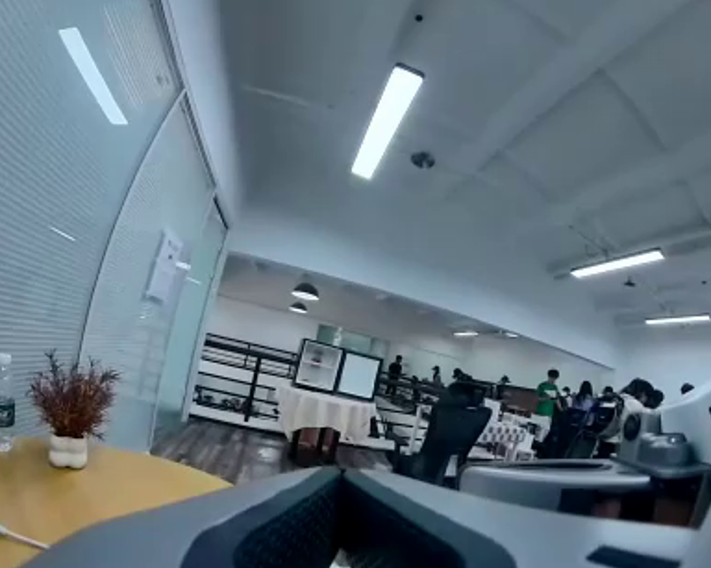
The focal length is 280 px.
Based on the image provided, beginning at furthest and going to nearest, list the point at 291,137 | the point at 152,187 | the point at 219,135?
1. the point at 291,137
2. the point at 219,135
3. the point at 152,187

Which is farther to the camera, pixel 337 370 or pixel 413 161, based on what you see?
pixel 337 370

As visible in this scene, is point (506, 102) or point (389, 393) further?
point (389, 393)

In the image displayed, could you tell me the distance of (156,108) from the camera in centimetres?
109.6

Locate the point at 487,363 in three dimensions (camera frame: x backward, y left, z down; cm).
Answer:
(-496.6, -257.4, 146.3)

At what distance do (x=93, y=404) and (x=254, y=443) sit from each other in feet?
8.42

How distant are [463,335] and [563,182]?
312.1 centimetres

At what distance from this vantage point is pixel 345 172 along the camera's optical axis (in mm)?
3745

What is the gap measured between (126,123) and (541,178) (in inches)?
152.30

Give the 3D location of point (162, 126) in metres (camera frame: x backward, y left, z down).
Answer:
(-1.188, 0.955, -0.844)

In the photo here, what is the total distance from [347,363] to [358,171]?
5.894 feet

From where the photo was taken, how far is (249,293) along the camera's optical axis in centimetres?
484.4

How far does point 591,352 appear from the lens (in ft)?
15.42

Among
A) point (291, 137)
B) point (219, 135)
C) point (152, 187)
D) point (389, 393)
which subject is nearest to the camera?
point (152, 187)

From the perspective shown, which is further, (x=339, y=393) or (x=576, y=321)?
(x=576, y=321)

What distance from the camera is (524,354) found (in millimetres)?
5006

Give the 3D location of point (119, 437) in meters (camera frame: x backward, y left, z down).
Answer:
(-1.215, 1.469, 0.895)

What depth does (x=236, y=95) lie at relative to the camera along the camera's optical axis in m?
2.01

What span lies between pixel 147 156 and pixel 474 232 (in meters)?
4.29

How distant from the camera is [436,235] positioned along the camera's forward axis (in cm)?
408.1

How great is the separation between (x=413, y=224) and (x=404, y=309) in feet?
5.42

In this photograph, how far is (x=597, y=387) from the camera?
4.71 m

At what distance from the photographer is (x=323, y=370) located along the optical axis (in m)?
2.62
